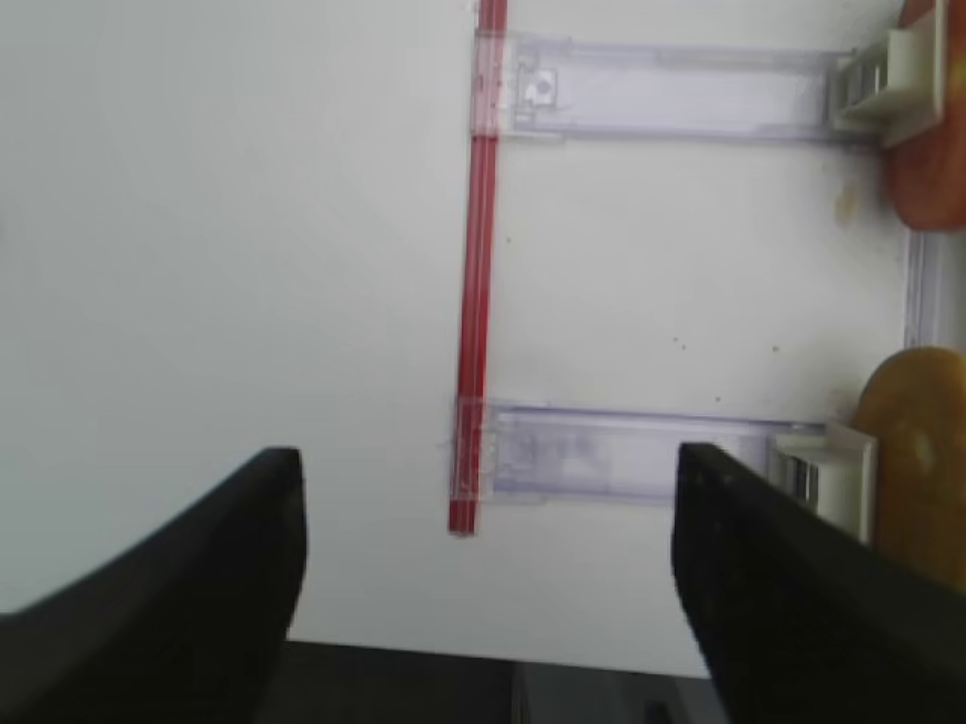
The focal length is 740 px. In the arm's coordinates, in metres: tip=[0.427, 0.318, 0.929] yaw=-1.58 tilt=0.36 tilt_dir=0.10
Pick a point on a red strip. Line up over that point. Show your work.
Red strip: at (474, 328)
Going straight down, the gripper lands at: (501, 389)
Offset right in the image ≈ -0.010 m
Offset up in the image ≈ 0.024 m
Image right, in the arm's axes = (cos(yaw), sin(yaw)) = (cos(-1.58), sin(-1.58)) = (-0.009, -1.000)
Image up, in the arm's axes = (-sin(yaw), cos(yaw)) = (1.000, -0.009)
Move = offset right × image right + offset up × image up = -0.010 × (-0.009, -1.000) + 0.024 × (1.000, -0.009) = (0.024, 0.010) m
Target = tip + move = (0.427, 0.318) + (0.024, 0.010) = (0.451, 0.328) m
Distance to move = √(0.024² + 0.010²) = 0.026 m
Already lined up (within 0.02 m)? 0.026 ≥ 0.02, so no
